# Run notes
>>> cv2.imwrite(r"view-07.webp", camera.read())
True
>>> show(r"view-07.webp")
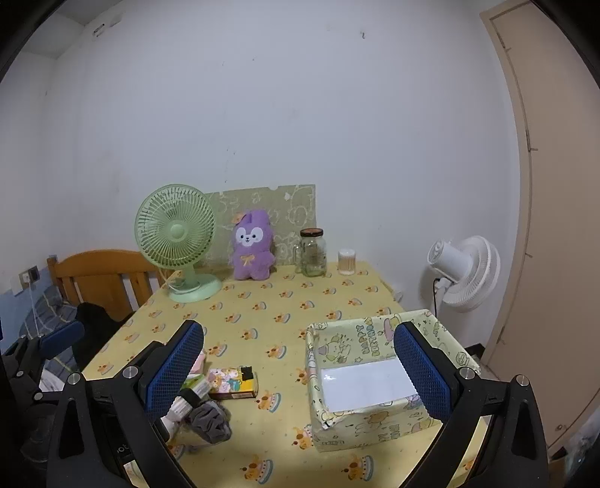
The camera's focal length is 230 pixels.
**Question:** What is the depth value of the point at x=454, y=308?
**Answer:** 65.8 cm.

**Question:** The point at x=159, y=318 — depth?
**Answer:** 50.4 cm.

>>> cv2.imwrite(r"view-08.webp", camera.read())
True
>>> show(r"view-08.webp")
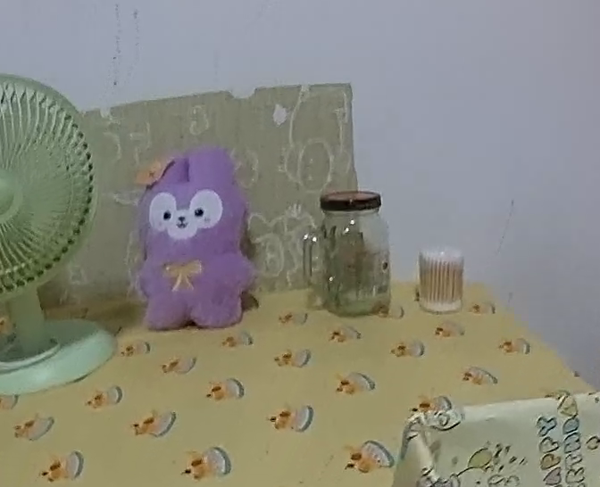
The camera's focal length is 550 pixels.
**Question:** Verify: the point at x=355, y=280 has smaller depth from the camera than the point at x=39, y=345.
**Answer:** Nope.

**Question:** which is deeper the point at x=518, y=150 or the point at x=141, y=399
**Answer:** The point at x=518, y=150.

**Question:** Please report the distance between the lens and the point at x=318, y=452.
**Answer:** 38.0 cm.

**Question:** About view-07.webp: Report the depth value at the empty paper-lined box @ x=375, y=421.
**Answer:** 17.7 cm.

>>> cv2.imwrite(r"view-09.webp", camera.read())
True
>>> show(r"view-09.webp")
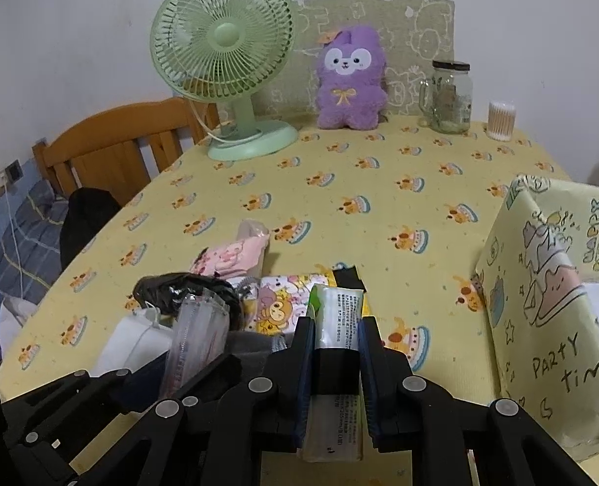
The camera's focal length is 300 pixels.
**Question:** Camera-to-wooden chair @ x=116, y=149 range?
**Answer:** 79.7 cm.

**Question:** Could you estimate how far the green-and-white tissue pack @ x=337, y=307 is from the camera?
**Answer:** 11.5 cm.

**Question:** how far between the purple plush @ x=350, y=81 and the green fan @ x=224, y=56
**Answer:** 24.1 cm.

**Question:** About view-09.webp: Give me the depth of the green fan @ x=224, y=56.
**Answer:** 35.4 cm.

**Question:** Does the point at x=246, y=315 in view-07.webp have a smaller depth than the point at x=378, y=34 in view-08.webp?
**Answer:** Yep.

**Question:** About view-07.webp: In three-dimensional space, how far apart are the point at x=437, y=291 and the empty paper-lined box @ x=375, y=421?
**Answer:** 68.4 cm.

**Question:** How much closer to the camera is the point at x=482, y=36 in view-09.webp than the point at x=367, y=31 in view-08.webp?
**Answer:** 26.0 cm.

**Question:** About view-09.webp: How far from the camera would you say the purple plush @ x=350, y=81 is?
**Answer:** 49.1 cm.

